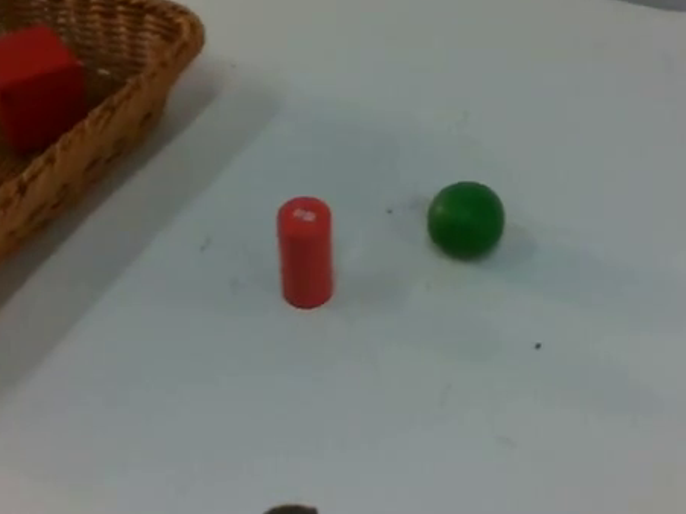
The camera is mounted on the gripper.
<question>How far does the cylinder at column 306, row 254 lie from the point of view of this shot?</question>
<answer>~47.9 cm</answer>
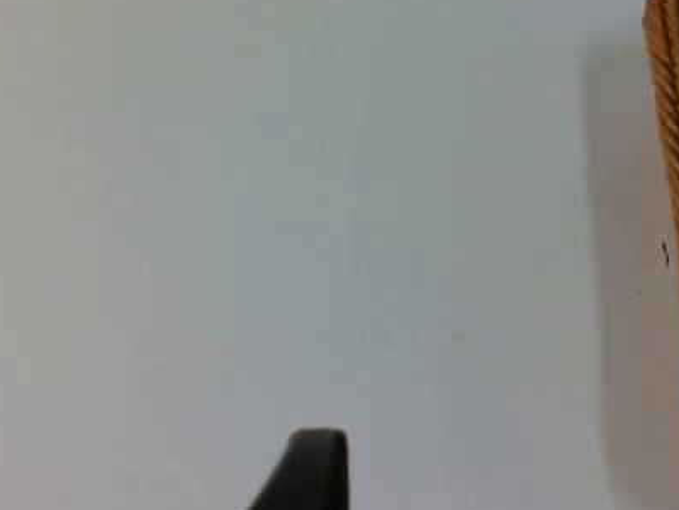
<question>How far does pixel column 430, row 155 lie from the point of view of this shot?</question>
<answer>~54.4 cm</answer>
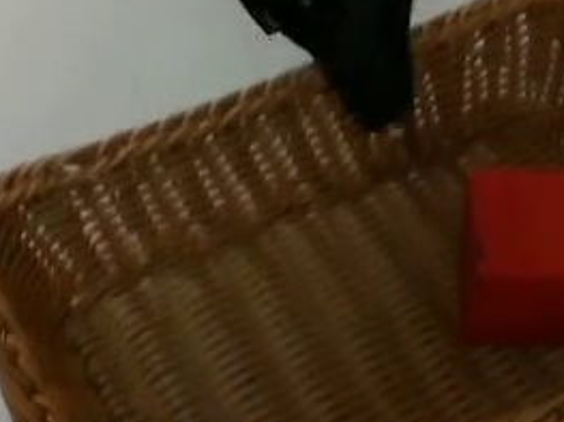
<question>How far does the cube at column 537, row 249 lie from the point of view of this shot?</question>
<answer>~48.4 cm</answer>
